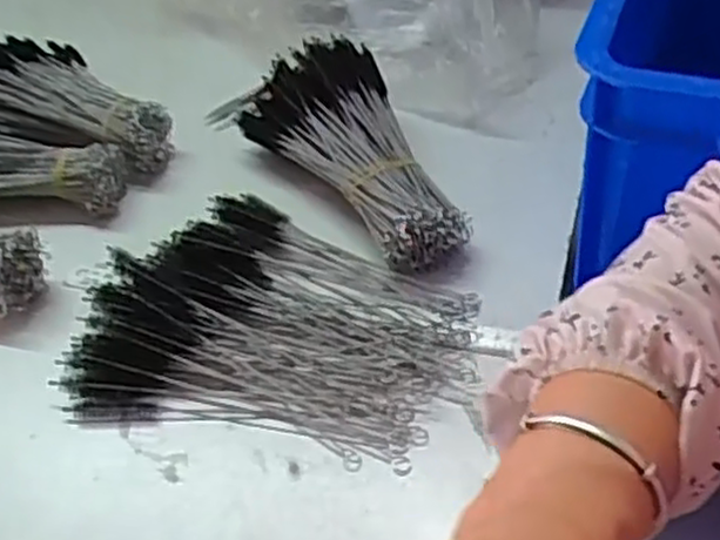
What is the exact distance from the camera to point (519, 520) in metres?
0.260

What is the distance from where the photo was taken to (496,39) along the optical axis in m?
0.675

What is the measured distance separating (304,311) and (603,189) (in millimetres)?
192

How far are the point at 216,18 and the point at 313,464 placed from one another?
1.641ft

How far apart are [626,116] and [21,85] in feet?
1.541

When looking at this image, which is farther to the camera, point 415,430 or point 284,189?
point 284,189

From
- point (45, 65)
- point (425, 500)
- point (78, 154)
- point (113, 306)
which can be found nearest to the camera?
point (425, 500)

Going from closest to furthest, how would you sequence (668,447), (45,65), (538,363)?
(668,447), (538,363), (45,65)

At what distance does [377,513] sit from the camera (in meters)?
0.445

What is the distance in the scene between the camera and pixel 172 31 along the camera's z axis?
2.802 ft

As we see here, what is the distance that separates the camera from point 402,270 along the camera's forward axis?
557mm

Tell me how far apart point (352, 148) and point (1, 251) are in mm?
233

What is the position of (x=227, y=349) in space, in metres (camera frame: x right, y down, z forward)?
(-0.077, 0.046, 0.515)

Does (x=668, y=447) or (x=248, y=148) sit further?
(x=248, y=148)

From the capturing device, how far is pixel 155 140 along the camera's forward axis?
0.667 metres

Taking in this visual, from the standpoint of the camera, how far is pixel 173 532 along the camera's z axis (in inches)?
17.69

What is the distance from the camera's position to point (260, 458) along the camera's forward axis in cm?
47.8

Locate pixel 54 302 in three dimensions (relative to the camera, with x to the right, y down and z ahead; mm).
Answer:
(-199, 21, 586)

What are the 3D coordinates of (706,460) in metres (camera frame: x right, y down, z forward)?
(0.122, 0.067, 0.304)

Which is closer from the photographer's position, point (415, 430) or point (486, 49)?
point (415, 430)

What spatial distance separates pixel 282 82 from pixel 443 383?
0.277 meters

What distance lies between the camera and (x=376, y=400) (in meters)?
0.490

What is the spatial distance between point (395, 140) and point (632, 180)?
18.9 cm
